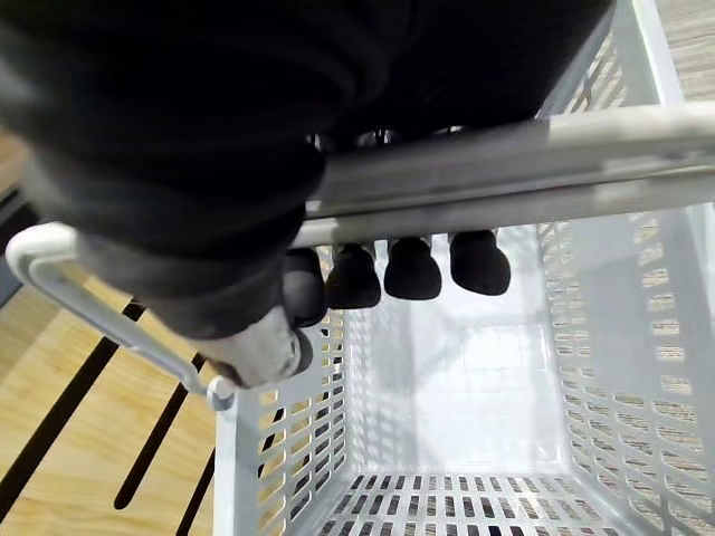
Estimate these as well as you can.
how far away is the surface at (455, 207) from the surface at (489, 466)
Reply in plain English.
Answer: Looks like 301 mm.
So how far is the surface at (645, 407) from the surface at (430, 434)? Reply in plain English.
Answer: My estimate is 173 mm.
Which one is farther, camera-wise: the surface at (455, 207) or the surface at (645, 407)? Reply in plain English.
Answer: the surface at (645, 407)
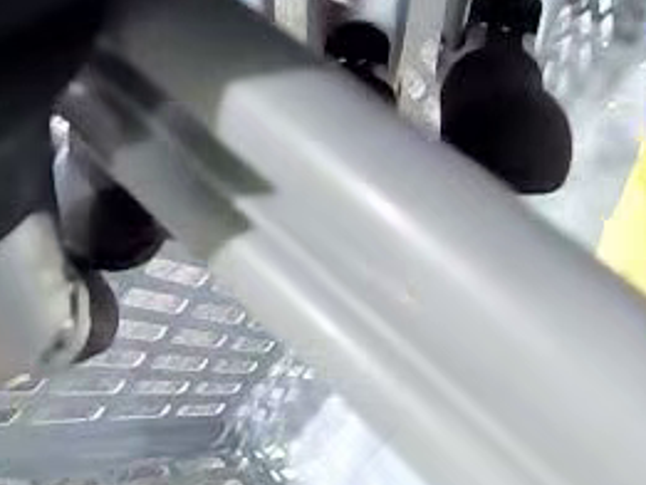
how far away is the surface at (295, 392) from the surface at (181, 196)
Reply in plain English.
Answer: Looks like 259 mm.
So how far is the surface at (323, 330) from the surface at (73, 186)? Reply in plain English.
Answer: My estimate is 47 mm.
Which one is farther, camera-wise: the surface at (528, 278) or the surface at (58, 451)? Reply in plain English.
Answer: the surface at (58, 451)
